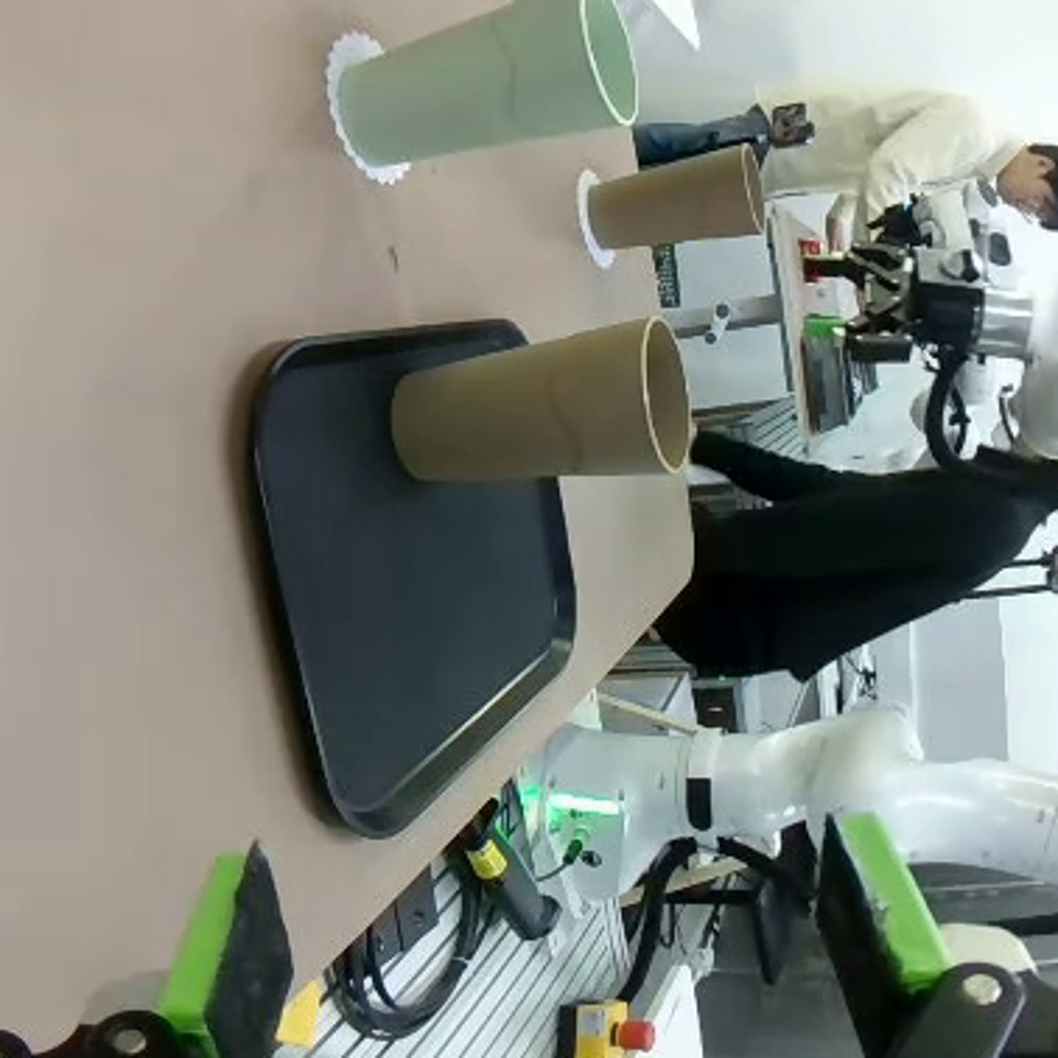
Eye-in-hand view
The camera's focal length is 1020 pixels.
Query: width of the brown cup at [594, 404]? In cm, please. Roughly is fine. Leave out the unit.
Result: 7
